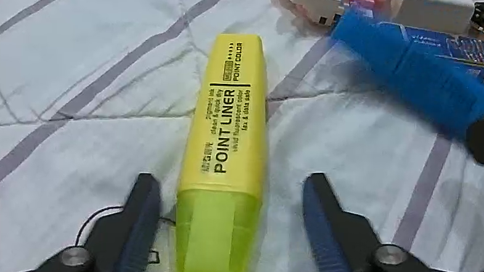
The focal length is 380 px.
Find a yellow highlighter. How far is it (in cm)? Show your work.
Position in the image: (225, 136)
Edges: (181, 168), (265, 176)
Apparent size = sqrt((265 - 181)^2 + (176 - 168)^2) = 84 px
Real size: about 2.6 cm
Depth = focal length * real size / apparent size = 380 * 2.6 / 84 = 11.8 cm
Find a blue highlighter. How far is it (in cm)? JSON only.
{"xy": [415, 67], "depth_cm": 14.0}
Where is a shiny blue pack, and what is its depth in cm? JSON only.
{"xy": [465, 49], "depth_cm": 14.7}
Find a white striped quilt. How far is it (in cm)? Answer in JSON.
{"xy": [51, 62], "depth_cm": 15.6}
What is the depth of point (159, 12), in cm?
18.1
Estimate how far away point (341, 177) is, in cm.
12.5
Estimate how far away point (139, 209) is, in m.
0.10
